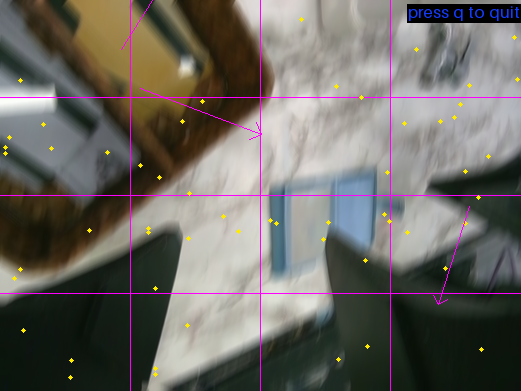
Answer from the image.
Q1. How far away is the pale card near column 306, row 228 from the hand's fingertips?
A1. 214 mm

